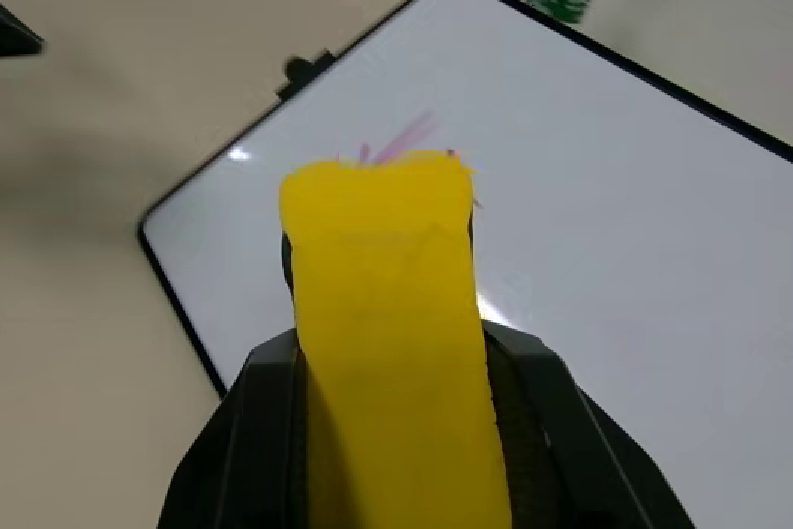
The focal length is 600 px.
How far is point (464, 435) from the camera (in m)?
0.08
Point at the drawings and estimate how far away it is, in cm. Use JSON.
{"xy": [403, 143], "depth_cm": 24.7}
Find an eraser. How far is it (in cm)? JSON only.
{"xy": [397, 362], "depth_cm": 8.4}
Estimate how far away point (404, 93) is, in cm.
26.0
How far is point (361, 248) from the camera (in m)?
0.09
